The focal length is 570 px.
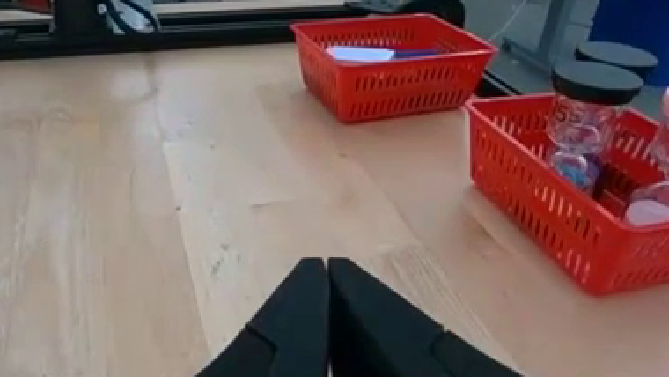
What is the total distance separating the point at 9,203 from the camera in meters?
0.351

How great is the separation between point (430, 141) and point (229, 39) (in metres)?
0.280

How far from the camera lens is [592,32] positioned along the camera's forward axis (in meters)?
3.089

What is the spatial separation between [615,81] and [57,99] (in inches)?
16.89

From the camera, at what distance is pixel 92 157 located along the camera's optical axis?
40.8cm

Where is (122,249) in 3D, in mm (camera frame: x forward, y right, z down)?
(325, -125, 36)

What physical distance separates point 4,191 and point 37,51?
26.1cm

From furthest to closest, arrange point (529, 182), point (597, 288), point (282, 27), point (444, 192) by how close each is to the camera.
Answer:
point (282, 27)
point (444, 192)
point (529, 182)
point (597, 288)

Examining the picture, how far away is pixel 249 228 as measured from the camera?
35.2 cm

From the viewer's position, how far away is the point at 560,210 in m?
0.328

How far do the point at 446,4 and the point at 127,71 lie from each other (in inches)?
15.08

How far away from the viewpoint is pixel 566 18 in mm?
2870

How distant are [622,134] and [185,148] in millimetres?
304

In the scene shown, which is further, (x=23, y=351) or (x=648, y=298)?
(x=648, y=298)

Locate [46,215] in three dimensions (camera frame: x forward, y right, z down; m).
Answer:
(0.344, -0.183, 0.017)

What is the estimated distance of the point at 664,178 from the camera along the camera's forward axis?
14.70 inches

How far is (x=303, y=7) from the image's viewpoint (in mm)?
712

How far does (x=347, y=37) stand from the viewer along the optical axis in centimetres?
55.0

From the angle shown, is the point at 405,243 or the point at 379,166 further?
the point at 379,166

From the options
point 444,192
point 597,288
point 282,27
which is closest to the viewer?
point 597,288

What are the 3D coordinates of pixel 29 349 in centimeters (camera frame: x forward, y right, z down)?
(25.6, -14.5, 7.7)

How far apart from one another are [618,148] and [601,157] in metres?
0.045
